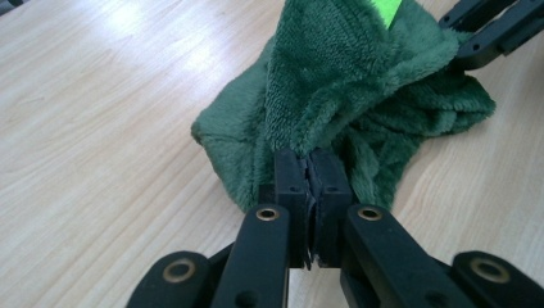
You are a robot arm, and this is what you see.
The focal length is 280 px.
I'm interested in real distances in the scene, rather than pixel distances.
[INFO] pixel (394,96) to pixel (5,177) straight line: 27.6 centimeters
[INFO] farther from lens, pixel (471,128) or pixel (7,94): Pixel (7,94)
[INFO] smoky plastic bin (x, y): Not visible
[INFO] the cloth at (347,82) camera distance: 11.7 centimeters
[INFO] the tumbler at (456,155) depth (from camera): No tumbler in view
